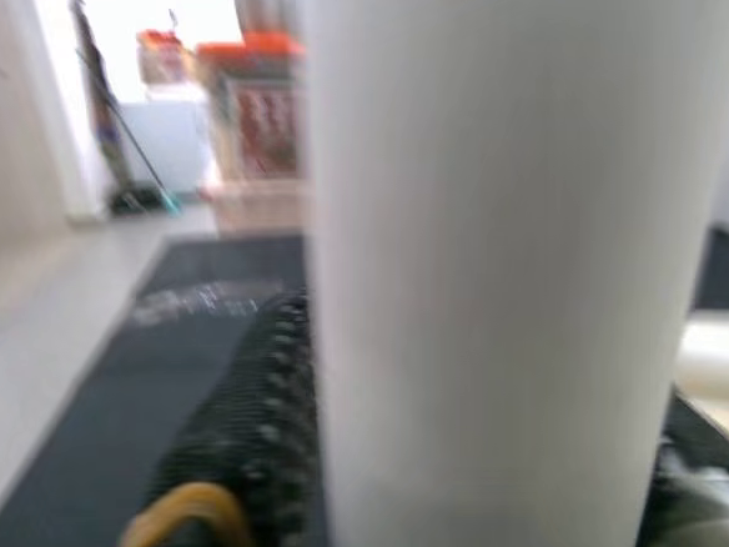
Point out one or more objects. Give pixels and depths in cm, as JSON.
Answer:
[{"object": "white leg", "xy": [502, 266], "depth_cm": 5.1}]

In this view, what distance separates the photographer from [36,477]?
310 mm

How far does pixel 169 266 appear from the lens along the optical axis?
0.623 meters

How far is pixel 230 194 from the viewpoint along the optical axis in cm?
104.1

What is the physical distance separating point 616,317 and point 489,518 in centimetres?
2.6

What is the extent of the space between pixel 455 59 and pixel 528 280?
0.023 meters

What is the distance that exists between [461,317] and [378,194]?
0.016m

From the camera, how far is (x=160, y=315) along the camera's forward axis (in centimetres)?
49.8

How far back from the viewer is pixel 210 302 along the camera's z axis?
52.2 centimetres

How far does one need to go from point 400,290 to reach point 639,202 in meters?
0.026

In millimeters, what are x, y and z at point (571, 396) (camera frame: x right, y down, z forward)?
(24, 14, 56)

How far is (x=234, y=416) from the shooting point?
6.2 cm

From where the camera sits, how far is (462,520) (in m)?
0.055

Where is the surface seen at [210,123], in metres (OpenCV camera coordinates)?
(-0.325, -0.317, 1.063)

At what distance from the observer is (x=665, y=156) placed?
0.048 m
